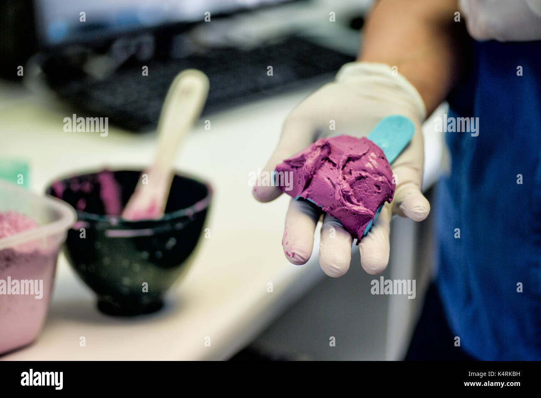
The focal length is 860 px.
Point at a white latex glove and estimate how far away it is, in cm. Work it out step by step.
Pixel: (358, 120)
Edges: (328, 273), (373, 64)
Apparent size = sqrt((373 - 328)^2 + (273 - 64)^2) = 214 px
True size: about 17.3 cm
Depth = focal length * true size / apparent size = 860 * 17.3 / 214 = 69.5 cm
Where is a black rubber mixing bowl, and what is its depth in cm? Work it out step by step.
Pixel: (131, 243)
Edges: (47, 192), (189, 253)
Apparent size = sqrt((189 - 47)^2 + (253 - 192)^2) = 155 px
True size: about 12.2 cm
Depth = focal length * true size / apparent size = 860 * 12.2 / 155 = 67.7 cm
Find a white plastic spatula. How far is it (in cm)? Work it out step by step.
Pixel: (168, 144)
Edges: (140, 219), (196, 70)
Apparent size = sqrt((196 - 140)^2 + (219 - 70)^2) = 159 px
True size: about 13.7 cm
Depth = focal length * true size / apparent size = 860 * 13.7 / 159 = 74.1 cm
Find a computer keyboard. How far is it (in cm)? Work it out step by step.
Pixel: (220, 71)
Edges: (62, 97), (352, 58)
Apparent size = sqrt((352 - 62)^2 + (97 - 58)^2) = 293 px
True size: about 36.6 cm
Depth = focal length * true size / apparent size = 860 * 36.6 / 293 = 107.4 cm
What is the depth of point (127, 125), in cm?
95.4
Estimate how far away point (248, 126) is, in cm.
99.8
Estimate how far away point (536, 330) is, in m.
0.73
